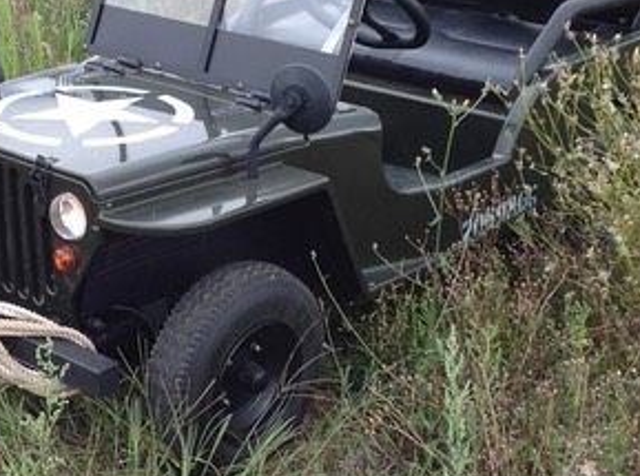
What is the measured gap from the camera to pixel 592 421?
353cm

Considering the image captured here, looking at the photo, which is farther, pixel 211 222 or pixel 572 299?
pixel 572 299

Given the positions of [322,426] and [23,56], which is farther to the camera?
[23,56]

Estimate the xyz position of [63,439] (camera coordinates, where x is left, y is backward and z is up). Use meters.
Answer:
(0.68, -3.49, -0.53)

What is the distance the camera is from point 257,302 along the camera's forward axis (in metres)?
3.25

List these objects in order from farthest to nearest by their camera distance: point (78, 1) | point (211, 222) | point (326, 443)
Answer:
point (78, 1) → point (326, 443) → point (211, 222)

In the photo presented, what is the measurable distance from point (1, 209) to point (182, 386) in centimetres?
63

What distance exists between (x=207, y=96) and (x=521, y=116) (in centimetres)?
102

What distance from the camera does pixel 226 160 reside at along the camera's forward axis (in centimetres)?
324

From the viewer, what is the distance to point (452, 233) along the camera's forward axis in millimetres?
3955

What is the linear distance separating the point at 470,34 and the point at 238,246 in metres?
2.02

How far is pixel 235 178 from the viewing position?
327cm

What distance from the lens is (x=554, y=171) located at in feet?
13.3

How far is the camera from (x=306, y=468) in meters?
3.47

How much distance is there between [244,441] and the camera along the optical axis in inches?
132

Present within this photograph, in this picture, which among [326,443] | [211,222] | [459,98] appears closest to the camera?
[211,222]

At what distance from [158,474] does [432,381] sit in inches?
31.4

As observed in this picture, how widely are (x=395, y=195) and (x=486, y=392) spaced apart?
2.29ft

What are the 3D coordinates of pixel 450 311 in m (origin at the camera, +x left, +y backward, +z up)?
(-0.36, -3.82, -0.20)

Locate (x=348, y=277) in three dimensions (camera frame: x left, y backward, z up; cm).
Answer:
(-8, -373, -11)

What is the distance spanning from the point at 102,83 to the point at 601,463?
1631 mm

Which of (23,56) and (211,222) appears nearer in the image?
(211,222)

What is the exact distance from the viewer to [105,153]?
10.2 ft
